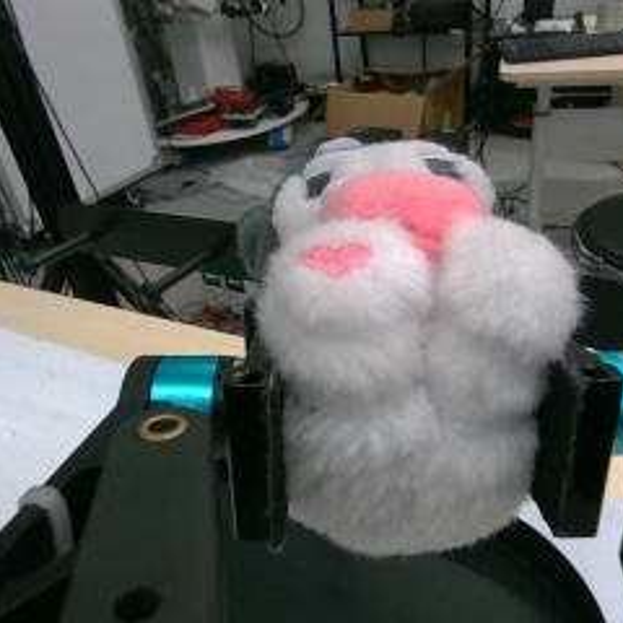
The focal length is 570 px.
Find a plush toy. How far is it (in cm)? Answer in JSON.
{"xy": [408, 362], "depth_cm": 7.6}
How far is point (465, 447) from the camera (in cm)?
7.9
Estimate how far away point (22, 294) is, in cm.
62.5
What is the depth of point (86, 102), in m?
2.166
